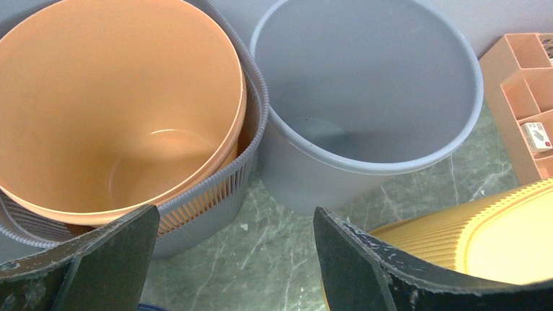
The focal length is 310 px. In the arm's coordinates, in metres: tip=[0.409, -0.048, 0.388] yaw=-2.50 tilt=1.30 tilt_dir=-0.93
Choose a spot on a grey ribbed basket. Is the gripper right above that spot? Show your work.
Grey ribbed basket: pixel (213, 197)
Spot straight below the gripper: (238, 280)
Gap right in the image ≈ -0.025 m
Gap up in the image ≈ 0.056 m
Image right, in the arm's axes = (cos(yaw), sin(yaw)) = (cos(-2.50), sin(-2.50)) = (-0.801, -0.598)
Image up, in the arm's axes = (-sin(yaw), cos(yaw)) = (0.598, -0.801)
Move = gap right × image right + gap up × image up = -0.025 × (-0.801, -0.598) + 0.056 × (0.598, -0.801) = (0.054, -0.030) m
New position = tip + move = (0.409, -0.048) + (0.054, -0.030) = (0.463, -0.078) m
Length of the move = √(0.054² + (-0.030)²) = 0.062 m
Lined up (within 0.02 m)? 0.062 ≥ 0.02, so no
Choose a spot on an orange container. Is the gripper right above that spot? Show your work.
Orange container: pixel (108, 100)
Spot straight below the gripper: (238, 280)
Gap right in the image ≈ -0.184 m
Gap up in the image ≈ 0.215 m
Image right, in the arm's axes = (cos(yaw), sin(yaw)) = (cos(-2.50), sin(-2.50)) = (-0.801, -0.598)
Image up, in the arm's axes = (-sin(yaw), cos(yaw)) = (0.598, -0.801)
Move = gap right × image right + gap up × image up = -0.184 × (-0.801, -0.598) + 0.215 × (0.598, -0.801) = (0.276, -0.062) m
New position = tip + move = (0.409, -0.048) + (0.276, -0.062) = (0.685, -0.110) m
Length of the move = √(0.276² + (-0.062)²) = 0.283 m
Lined up (within 0.02 m)? 0.283 ≥ 0.02, so no
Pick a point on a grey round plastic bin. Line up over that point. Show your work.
Grey round plastic bin: pixel (368, 64)
Spot straight below the gripper: (238, 280)
Gap right in the image ≈ 0.175 m
Gap up in the image ≈ 0.276 m
Image right, in the arm's axes = (cos(yaw), sin(yaw)) = (cos(-2.50), sin(-2.50)) = (-0.801, -0.598)
Image up, in the arm's axes = (-sin(yaw), cos(yaw)) = (0.598, -0.801)
Move = gap right × image right + gap up × image up = 0.175 × (-0.801, -0.598) + 0.276 × (0.598, -0.801) = (0.025, -0.326) m
New position = tip + move = (0.409, -0.048) + (0.025, -0.326) = (0.434, -0.374) m
Length of the move = √(0.025² + (-0.326)²) = 0.327 m
Already lined up (within 0.02 m)? 0.327 ≥ 0.02, so no
